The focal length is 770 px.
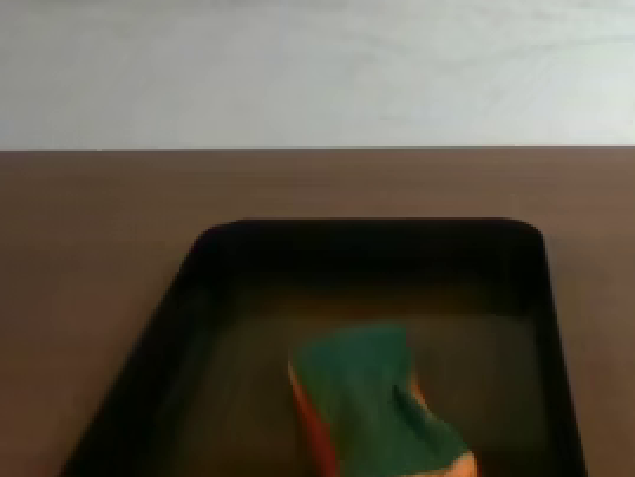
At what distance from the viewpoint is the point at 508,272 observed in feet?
1.40

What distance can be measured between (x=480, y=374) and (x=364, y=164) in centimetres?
27.5

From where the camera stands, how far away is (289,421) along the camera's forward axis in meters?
0.36

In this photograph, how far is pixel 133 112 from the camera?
2.166 ft

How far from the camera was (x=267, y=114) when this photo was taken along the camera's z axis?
0.64 meters

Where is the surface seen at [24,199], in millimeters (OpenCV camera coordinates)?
(-204, -28, 607)

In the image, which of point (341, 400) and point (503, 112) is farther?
point (503, 112)

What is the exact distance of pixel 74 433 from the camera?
0.38 meters

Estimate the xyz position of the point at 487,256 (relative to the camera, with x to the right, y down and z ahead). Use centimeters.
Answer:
(9.7, 1.0, 43.0)

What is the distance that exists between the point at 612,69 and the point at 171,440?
0.42 meters

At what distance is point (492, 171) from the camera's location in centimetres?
58.1

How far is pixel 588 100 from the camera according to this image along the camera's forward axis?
58.5 cm

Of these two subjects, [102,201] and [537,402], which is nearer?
[537,402]

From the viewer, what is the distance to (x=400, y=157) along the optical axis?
61.8 cm

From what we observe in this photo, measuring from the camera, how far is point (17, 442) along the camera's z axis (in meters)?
0.38

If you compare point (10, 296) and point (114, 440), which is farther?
point (10, 296)

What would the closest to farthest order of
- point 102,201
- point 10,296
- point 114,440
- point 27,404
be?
1. point 114,440
2. point 27,404
3. point 10,296
4. point 102,201

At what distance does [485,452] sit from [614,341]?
0.11 metres

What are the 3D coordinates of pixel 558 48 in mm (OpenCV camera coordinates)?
(185, -147, 569)

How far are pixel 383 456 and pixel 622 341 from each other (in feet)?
0.52

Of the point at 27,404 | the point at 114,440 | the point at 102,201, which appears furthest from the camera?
the point at 102,201

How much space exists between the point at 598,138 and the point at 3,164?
47.5 centimetres

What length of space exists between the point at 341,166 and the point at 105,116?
0.20 m
